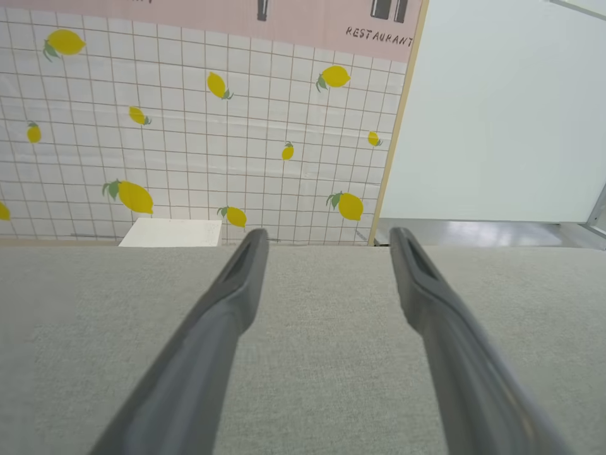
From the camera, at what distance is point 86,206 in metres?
0.797

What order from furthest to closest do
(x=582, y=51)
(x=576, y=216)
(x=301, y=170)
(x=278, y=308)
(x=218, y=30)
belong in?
(x=576, y=216)
(x=582, y=51)
(x=301, y=170)
(x=218, y=30)
(x=278, y=308)

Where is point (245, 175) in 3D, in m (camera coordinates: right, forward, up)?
(-0.152, 0.819, 0.137)

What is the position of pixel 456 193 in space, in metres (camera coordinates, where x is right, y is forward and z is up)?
(0.578, 1.152, 0.131)

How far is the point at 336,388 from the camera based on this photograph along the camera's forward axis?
22.2cm

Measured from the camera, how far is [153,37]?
0.644 m

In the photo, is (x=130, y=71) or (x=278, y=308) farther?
(x=130, y=71)

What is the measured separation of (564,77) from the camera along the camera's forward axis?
1000 millimetres

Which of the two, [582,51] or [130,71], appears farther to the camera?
[582,51]

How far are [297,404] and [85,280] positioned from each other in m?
0.233

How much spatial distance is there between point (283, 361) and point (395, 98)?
733 millimetres

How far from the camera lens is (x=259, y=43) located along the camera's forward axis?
2.226ft

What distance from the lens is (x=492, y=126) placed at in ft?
3.427

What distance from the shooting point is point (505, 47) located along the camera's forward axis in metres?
0.922

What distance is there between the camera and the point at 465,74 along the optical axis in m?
0.945

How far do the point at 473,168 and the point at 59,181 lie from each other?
126.8 cm

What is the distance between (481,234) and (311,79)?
948 mm

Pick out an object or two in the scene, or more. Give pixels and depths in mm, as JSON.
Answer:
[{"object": "white board", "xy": [519, 114], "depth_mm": 1038}]
